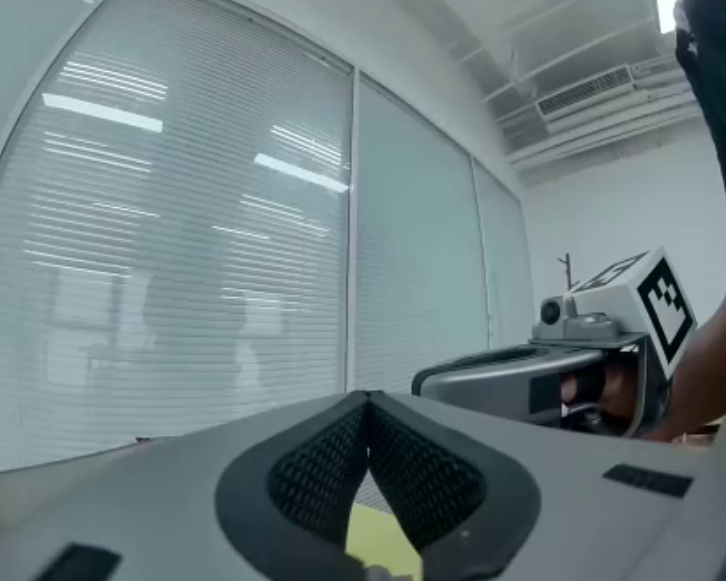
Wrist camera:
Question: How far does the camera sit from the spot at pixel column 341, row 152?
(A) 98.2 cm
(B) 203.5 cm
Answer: A

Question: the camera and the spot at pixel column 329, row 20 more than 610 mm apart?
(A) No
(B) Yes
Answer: B

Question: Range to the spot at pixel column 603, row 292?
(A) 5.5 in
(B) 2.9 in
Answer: A

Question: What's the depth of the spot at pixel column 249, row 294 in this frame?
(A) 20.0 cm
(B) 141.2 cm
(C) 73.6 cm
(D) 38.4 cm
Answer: C

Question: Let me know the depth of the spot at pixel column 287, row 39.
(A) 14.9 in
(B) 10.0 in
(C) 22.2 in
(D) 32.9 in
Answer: D

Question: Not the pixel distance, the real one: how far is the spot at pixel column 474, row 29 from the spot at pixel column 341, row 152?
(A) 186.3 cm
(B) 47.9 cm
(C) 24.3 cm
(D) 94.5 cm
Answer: A

